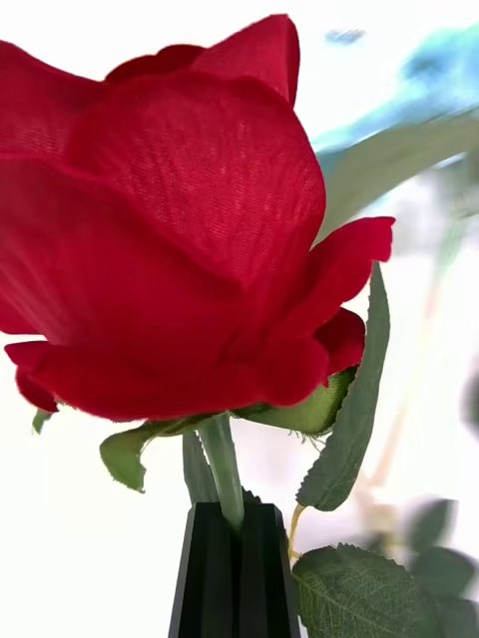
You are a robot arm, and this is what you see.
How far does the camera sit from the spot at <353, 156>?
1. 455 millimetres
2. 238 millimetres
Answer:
2.
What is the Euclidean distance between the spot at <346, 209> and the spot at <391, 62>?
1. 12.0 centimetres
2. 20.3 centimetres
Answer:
1.
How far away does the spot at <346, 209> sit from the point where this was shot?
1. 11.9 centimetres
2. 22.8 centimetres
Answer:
2.
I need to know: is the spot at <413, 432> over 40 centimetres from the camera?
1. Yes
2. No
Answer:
2.
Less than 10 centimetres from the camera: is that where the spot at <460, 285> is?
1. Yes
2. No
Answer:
2.
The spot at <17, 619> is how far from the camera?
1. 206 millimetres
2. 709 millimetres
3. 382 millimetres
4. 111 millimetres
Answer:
1.
